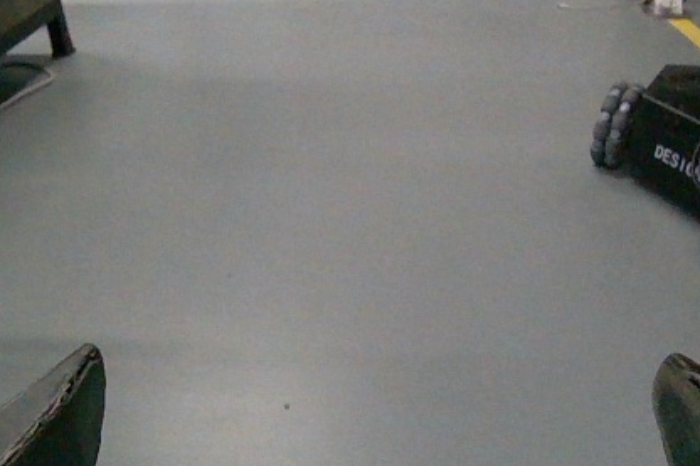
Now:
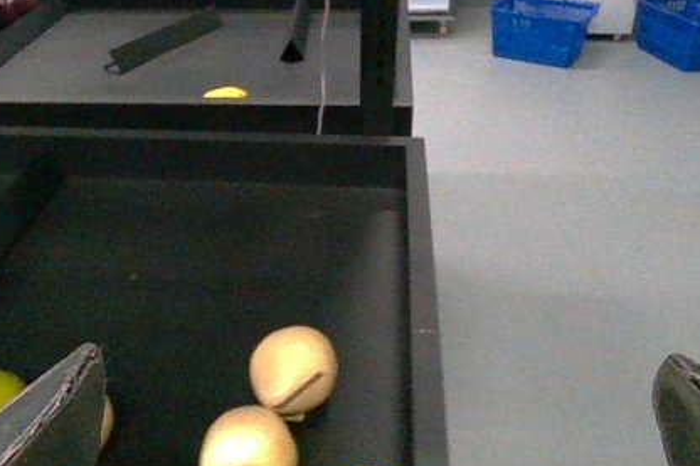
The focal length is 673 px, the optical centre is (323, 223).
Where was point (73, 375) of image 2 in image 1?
on the gripper
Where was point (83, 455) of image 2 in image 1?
on the gripper
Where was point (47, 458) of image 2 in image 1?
on the gripper
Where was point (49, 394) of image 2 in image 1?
on the gripper
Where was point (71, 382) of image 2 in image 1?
on the gripper
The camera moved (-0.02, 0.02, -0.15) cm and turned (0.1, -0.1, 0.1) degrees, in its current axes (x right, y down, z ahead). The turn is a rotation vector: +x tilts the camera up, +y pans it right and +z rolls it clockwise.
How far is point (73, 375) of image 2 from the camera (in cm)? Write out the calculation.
Same point in image 1: it moves with the camera, so can't triangulate
Estimated depth: about 8.9 cm
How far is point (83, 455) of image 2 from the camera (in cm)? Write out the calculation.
Same point in image 1: it moves with the camera, so can't triangulate
Estimated depth: about 9.1 cm
